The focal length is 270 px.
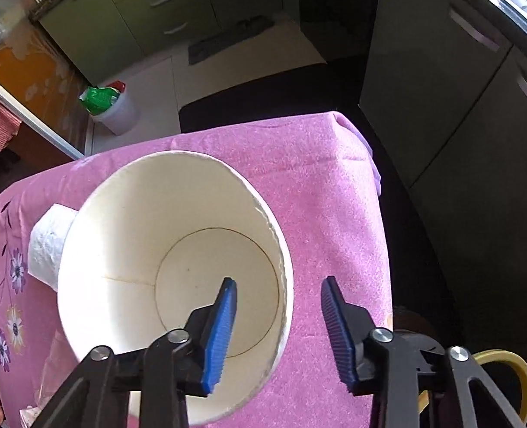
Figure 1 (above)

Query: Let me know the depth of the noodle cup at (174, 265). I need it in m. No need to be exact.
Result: About 0.20 m
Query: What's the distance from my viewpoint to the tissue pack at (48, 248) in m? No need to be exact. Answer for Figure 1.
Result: About 0.20 m
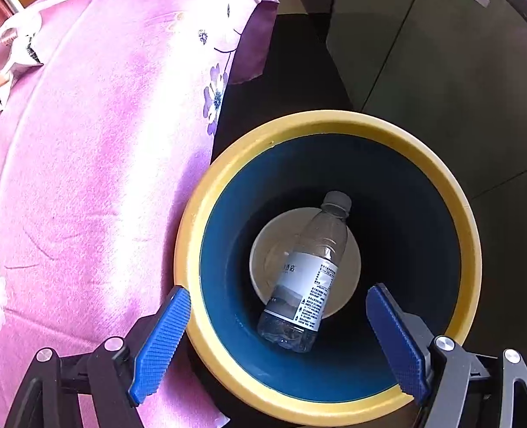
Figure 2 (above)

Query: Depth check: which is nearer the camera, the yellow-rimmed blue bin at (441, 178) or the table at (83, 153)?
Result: The table
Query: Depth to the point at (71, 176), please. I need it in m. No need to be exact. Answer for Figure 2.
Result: About 0.13 m
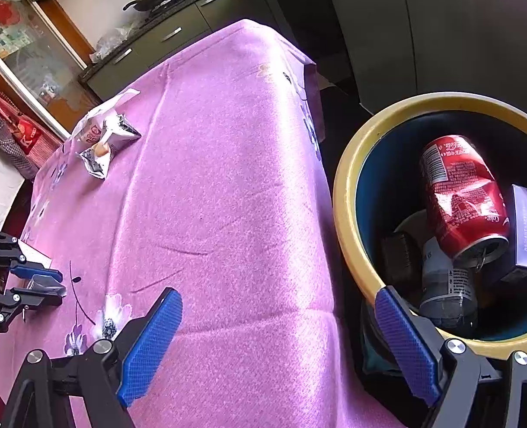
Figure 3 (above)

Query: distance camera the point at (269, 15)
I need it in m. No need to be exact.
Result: About 1.35 m
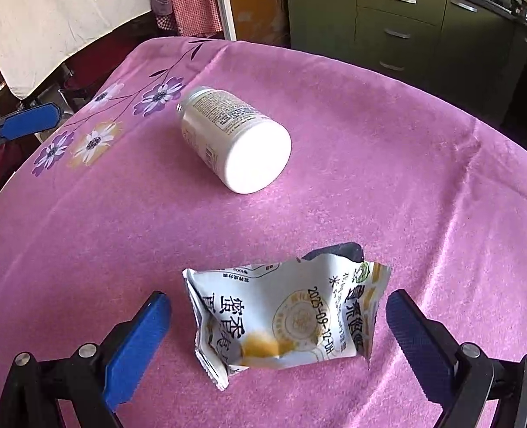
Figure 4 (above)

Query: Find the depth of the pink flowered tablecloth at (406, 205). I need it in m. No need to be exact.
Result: About 0.14 m
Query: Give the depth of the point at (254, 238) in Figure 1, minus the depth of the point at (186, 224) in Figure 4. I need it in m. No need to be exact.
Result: 0.03 m
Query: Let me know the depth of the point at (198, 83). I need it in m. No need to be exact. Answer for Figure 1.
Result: About 1.23 m
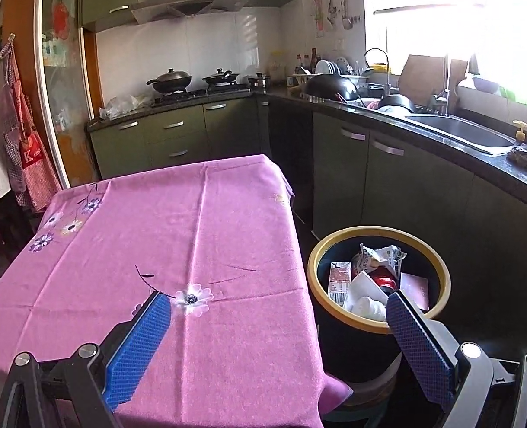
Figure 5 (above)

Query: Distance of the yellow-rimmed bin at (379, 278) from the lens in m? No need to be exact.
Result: About 0.38 m
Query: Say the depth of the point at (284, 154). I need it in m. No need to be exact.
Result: About 1.56 m
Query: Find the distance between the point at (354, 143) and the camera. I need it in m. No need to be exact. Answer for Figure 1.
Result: About 0.22 m
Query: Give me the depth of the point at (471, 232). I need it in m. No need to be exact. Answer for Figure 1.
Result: About 0.50 m
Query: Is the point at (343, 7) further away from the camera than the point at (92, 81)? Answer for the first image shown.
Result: No
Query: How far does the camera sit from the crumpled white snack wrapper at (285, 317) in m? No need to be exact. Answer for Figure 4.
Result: About 0.09 m
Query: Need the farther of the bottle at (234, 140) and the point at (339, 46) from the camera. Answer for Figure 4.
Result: The point at (339, 46)
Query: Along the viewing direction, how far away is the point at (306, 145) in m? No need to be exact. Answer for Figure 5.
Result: About 1.25 m
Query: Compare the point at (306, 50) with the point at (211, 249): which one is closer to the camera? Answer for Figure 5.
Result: The point at (211, 249)
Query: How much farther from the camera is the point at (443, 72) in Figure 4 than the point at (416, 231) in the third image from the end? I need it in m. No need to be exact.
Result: 0.78 m
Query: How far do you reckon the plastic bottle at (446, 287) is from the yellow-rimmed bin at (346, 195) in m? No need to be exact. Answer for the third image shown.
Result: About 0.12 m
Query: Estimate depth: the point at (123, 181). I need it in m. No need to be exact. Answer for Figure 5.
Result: About 0.60 m
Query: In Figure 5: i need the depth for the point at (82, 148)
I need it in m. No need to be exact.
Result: About 1.45 m
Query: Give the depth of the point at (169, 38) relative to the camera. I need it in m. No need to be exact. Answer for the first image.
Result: About 1.19 m
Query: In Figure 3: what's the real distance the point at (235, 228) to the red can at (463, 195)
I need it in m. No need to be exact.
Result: About 0.18 m
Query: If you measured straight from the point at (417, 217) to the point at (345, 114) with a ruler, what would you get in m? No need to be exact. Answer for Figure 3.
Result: About 0.98 m
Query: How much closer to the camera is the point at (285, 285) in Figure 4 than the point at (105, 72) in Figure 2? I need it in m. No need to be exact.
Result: 0.05 m
